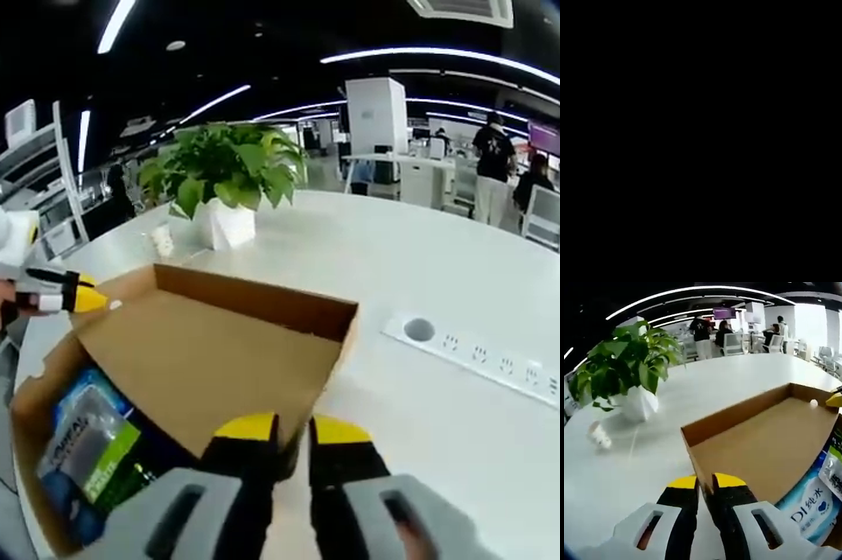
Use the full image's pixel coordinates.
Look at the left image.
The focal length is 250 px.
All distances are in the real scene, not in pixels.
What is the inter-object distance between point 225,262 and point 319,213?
0.348 m

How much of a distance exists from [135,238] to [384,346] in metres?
0.970

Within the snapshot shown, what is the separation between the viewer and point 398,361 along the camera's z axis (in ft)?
0.771

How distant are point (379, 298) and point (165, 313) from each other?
0.284m

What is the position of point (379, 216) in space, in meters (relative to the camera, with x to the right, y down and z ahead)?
(0.276, -0.182, 0.632)

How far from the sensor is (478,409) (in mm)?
158

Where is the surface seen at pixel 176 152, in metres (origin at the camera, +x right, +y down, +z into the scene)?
(-0.186, -0.232, 0.372)

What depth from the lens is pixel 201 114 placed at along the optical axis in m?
4.928

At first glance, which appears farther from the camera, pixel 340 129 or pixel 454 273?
pixel 340 129

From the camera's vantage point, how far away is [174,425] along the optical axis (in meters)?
0.125

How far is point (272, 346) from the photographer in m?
0.198

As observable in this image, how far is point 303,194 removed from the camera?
37.93 inches

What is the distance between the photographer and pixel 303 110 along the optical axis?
511.1 centimetres

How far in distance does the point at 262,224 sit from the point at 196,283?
1.459ft

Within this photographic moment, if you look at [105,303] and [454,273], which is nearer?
[105,303]

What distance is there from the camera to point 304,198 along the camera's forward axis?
2.966 feet

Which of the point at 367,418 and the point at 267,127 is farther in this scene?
the point at 267,127
